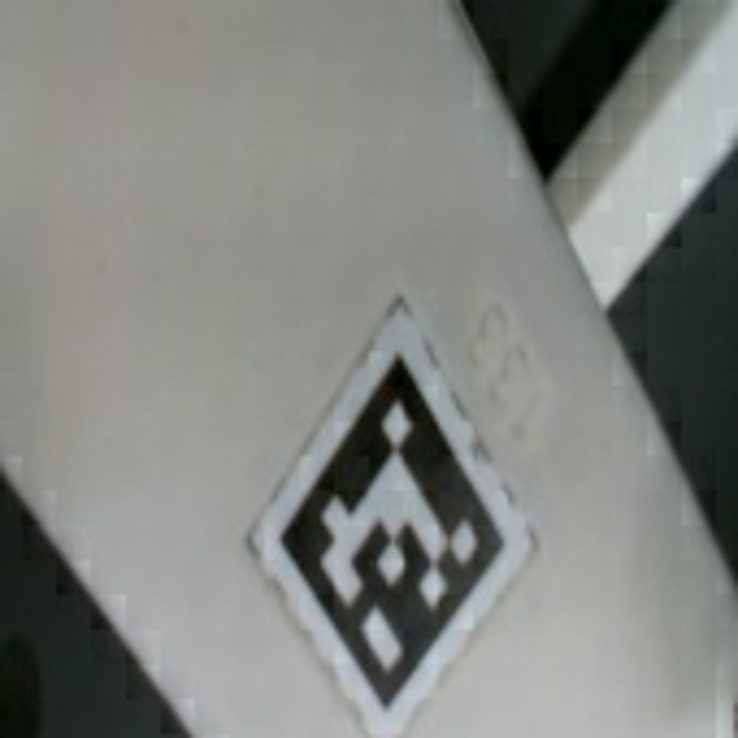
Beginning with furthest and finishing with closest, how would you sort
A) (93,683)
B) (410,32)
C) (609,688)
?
(93,683)
(609,688)
(410,32)

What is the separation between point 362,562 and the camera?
85 mm

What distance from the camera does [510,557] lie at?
0.086 metres

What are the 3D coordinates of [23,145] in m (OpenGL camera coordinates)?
(-0.037, 0.013, -0.072)

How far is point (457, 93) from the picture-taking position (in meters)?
0.074

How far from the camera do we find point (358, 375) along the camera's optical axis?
0.262 feet

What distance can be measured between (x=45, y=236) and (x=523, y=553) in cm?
6.0

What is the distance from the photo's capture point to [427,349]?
0.262ft

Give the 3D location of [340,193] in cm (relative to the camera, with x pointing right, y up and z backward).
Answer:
(-0.3, 1.1, -7.6)

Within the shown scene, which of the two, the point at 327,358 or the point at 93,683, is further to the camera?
the point at 93,683

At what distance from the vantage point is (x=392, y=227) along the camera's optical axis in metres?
0.077

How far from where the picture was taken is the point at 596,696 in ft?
0.305

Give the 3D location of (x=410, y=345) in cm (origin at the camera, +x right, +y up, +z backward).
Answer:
(0.5, 0.2, -8.0)

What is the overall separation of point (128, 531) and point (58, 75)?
31 mm

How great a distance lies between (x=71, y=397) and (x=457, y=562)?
0.156ft

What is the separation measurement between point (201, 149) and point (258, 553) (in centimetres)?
2.9

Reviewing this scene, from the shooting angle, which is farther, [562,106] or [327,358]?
[562,106]

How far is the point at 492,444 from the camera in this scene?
0.083 metres

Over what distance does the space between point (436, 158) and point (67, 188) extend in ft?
0.132

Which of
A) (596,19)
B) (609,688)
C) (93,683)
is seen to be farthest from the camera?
(93,683)

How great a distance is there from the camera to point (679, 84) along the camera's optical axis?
21.2cm

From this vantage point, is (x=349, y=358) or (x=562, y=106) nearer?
(x=349, y=358)

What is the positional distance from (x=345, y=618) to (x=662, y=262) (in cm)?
20.8
